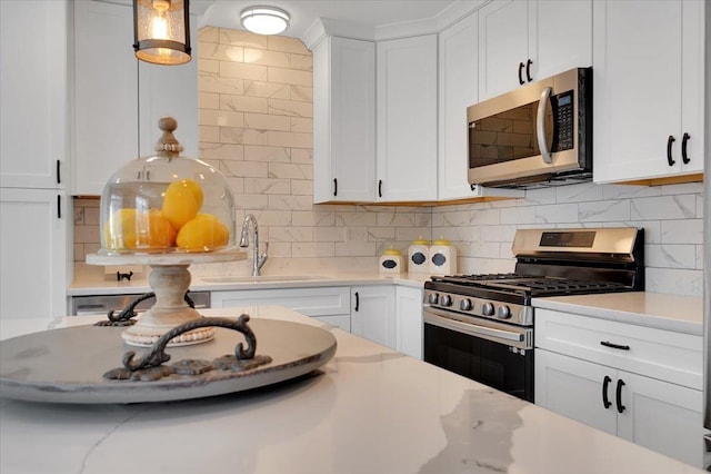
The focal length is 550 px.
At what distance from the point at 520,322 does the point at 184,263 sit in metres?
1.68

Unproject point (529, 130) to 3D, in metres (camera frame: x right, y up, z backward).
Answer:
(0.84, 0.51, -2.66)

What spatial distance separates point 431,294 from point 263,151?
157 cm

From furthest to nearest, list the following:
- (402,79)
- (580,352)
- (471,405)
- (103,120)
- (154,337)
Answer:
(402,79)
(103,120)
(580,352)
(154,337)
(471,405)

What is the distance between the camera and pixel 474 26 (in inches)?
124

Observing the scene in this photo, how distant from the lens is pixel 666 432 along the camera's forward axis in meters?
1.71

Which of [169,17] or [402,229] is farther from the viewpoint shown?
[402,229]

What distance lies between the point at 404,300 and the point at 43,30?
93.2 inches

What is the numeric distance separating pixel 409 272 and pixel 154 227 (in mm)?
3083

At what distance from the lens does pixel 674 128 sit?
201 centimetres

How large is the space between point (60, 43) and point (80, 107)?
1.11 feet

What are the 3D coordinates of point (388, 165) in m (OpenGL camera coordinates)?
(0.21, 0.47, -3.59)

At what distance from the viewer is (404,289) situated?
130 inches

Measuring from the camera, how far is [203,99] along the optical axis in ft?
11.6

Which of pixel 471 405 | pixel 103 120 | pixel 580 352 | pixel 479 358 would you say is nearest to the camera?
pixel 471 405

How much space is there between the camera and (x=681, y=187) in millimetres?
2314

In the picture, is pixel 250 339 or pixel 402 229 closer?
pixel 250 339

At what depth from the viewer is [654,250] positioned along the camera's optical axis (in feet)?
7.97

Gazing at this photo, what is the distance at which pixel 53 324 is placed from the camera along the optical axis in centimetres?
143

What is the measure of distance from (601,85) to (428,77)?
1.35 metres

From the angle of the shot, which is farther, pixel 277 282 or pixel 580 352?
pixel 277 282

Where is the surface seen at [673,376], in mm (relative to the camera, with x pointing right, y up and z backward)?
(973, -426, -1681)

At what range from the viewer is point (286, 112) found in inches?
148
